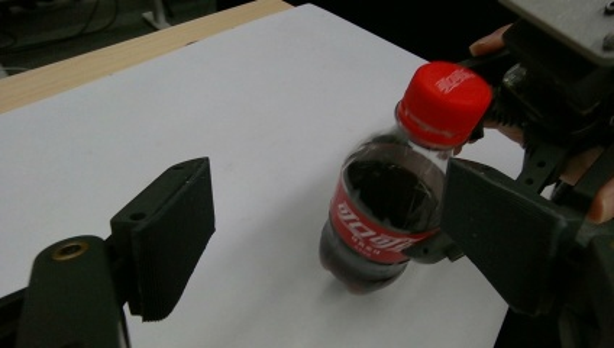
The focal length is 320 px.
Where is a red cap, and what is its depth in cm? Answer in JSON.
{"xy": [443, 103], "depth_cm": 11.3}
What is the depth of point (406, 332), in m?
0.249
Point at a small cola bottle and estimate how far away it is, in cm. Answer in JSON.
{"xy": [384, 210], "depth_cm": 15.3}
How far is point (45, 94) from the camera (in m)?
0.360
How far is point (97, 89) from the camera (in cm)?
36.6
